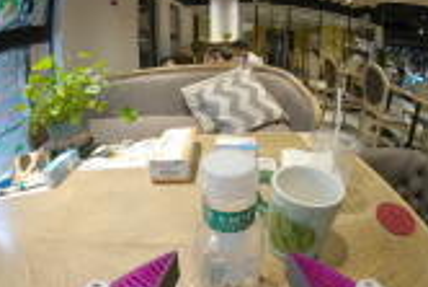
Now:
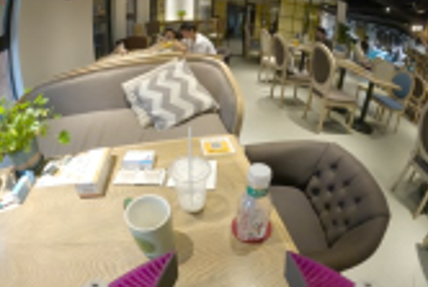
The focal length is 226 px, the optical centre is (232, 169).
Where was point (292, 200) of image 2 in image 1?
hidden
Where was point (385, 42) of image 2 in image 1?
[419, 68]
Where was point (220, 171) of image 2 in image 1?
[339, 163]
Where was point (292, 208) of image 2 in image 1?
hidden
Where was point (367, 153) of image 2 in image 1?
hidden
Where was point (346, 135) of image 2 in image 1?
hidden
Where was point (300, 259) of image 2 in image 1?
on the gripper
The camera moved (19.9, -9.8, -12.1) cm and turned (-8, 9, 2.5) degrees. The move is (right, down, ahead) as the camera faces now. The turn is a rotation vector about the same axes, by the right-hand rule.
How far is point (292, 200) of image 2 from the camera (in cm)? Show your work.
Same point in image 1: hidden, so can't triangulate
Estimated depth ≈ 94.1 cm
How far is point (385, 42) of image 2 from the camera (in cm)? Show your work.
Same point in image 1: (419, 68)
Lens distortion: too large to triangulate
Estimated depth ≈ 516.4 cm
